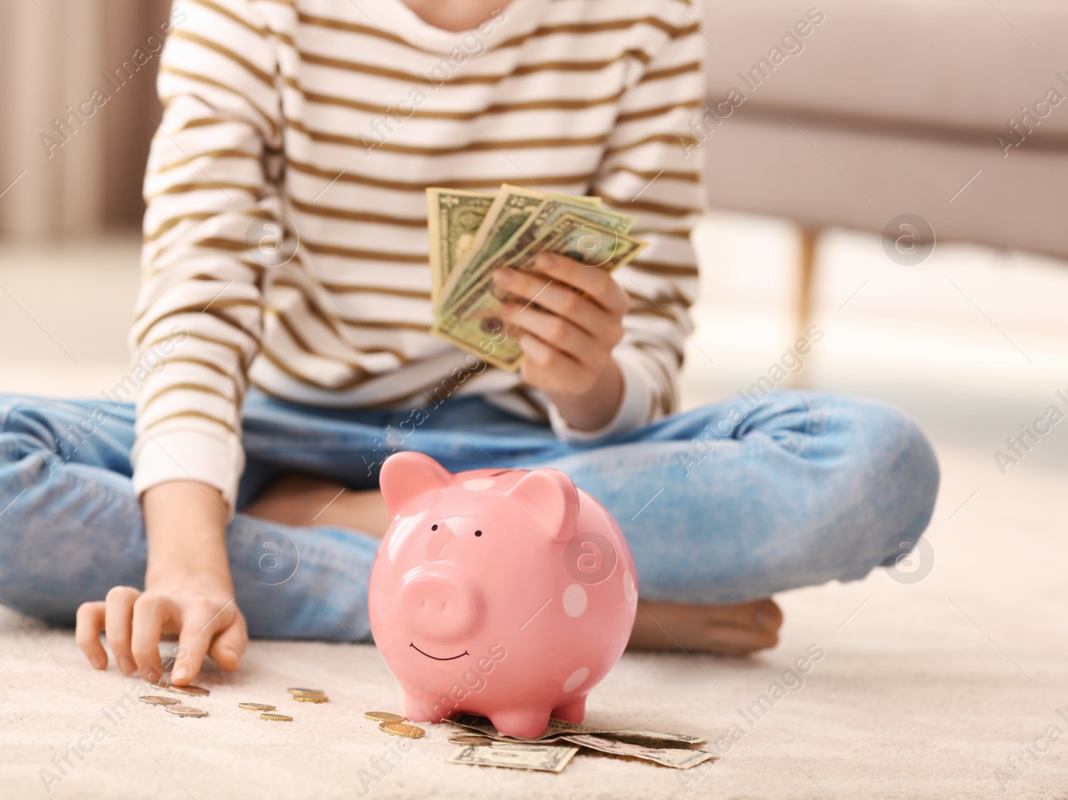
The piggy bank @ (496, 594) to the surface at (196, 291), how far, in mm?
roughly 367 mm
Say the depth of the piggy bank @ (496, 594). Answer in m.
roughly 1.066 m
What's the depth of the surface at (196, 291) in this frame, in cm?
roughly 131.8 cm
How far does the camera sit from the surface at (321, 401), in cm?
roughly 142.9 cm
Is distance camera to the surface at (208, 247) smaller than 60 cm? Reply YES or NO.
NO
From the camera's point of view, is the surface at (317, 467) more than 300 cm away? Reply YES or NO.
NO
